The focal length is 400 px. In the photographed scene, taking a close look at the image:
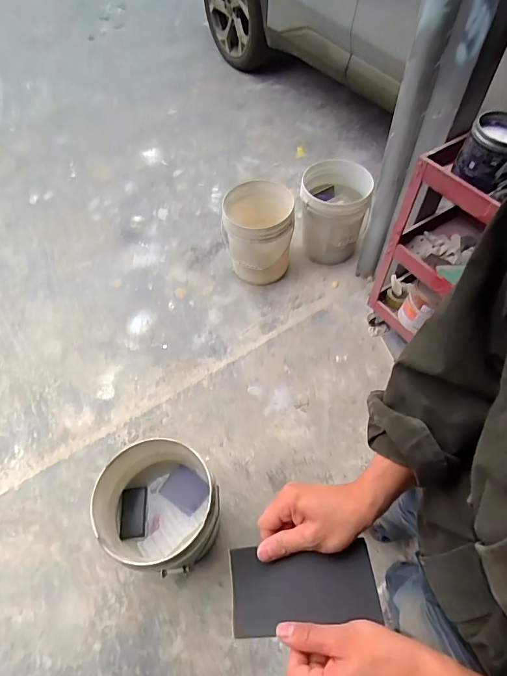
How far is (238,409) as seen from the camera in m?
1.420

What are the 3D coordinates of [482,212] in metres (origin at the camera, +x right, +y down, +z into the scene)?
(0.583, -0.320, 1.018)

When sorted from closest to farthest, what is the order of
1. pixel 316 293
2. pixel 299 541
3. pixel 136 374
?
pixel 299 541 → pixel 136 374 → pixel 316 293

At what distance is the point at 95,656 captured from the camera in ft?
3.622

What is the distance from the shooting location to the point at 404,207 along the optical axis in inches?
45.97

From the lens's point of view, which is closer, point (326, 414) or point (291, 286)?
point (326, 414)

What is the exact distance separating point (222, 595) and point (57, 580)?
491 mm

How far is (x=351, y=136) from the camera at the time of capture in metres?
2.111

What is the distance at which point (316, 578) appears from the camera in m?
0.396

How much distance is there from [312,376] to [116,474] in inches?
30.36

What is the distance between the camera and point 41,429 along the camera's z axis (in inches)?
56.67

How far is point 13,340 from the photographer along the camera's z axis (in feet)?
5.429

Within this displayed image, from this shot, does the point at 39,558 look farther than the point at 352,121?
No

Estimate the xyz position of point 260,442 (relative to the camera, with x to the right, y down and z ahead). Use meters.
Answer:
(0.026, 0.366, 1.403)

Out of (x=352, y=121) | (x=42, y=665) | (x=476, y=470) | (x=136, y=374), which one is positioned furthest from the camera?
(x=352, y=121)

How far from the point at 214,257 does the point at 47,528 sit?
1.209 meters

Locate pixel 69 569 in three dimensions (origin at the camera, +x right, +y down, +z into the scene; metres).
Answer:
(-0.558, 0.702, 1.212)

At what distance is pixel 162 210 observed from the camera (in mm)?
1920

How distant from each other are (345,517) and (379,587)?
947 millimetres

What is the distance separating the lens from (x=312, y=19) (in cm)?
168.9

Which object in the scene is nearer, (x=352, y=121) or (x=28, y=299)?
(x=28, y=299)

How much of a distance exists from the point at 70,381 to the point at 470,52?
1.596m

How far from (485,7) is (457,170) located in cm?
32.4
